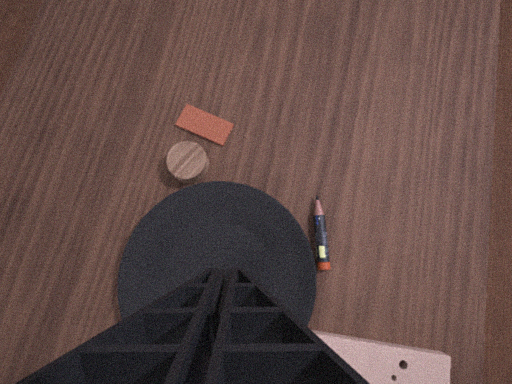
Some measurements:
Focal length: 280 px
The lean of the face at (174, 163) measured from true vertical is 90°.
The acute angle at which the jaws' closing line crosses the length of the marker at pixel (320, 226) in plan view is 88°.
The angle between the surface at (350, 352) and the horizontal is 0°.
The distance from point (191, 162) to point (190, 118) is 0.07 m.
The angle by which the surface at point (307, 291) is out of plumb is 72°.
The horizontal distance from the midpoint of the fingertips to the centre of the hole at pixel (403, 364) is 0.21 m.
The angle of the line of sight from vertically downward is 12°.
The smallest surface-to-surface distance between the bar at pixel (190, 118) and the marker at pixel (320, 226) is 0.14 m.
